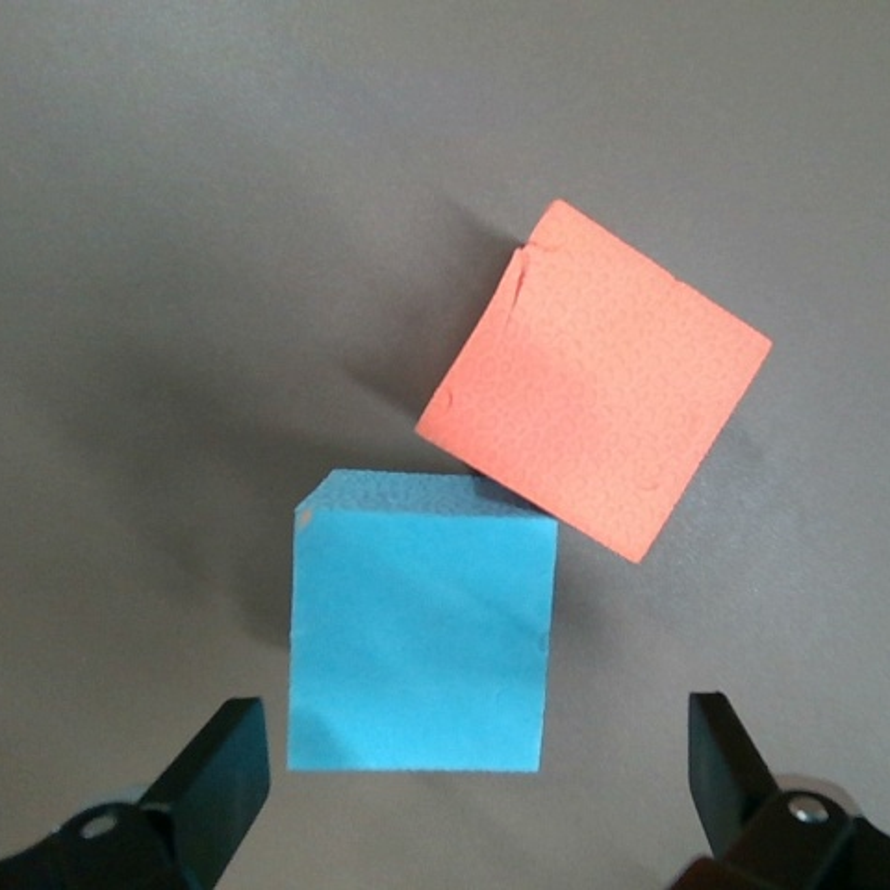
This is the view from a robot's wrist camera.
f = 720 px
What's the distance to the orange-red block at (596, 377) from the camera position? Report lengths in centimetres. 15.8 cm.
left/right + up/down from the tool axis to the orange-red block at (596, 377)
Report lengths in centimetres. Right by 2.6 cm, then up by 7.5 cm.
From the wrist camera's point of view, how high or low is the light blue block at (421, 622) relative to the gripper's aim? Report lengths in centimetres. Up by 2.1 cm.
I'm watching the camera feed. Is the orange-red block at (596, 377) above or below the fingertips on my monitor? Above.
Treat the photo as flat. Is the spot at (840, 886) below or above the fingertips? Below.
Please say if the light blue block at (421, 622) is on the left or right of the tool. Left.
